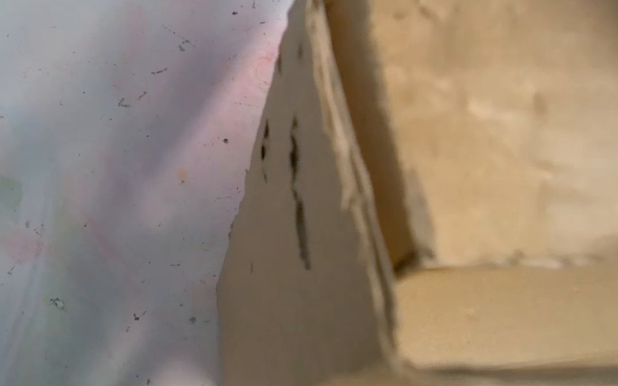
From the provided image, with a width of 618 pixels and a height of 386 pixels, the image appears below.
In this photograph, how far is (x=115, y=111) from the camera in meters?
0.212

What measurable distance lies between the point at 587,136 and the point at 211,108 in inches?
7.78

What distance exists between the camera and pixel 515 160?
0.202ft

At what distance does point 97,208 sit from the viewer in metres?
0.189

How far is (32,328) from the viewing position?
161 millimetres

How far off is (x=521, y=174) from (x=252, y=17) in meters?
0.244

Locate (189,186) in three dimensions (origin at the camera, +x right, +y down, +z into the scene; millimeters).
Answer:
(-68, -3, 208)

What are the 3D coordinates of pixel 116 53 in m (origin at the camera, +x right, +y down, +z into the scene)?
(-0.123, -0.082, 0.225)

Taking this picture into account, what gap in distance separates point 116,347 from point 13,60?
170 mm

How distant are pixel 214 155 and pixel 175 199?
1.35 inches

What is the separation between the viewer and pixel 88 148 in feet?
0.652

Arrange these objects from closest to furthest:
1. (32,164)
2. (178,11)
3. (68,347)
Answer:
(68,347) < (32,164) < (178,11)

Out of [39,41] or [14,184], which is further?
[39,41]

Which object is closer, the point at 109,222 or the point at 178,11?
the point at 109,222

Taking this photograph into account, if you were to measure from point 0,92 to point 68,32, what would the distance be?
54 millimetres

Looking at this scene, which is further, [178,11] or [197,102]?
[178,11]

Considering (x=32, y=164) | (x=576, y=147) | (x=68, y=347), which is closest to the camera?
(x=576, y=147)

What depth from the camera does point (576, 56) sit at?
0.226 feet

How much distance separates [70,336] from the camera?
0.165 m

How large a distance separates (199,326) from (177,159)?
0.086 m

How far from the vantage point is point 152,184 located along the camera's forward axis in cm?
20.2

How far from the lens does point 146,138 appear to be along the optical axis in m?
0.211

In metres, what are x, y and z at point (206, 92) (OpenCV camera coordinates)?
(-0.066, -0.058, 0.233)
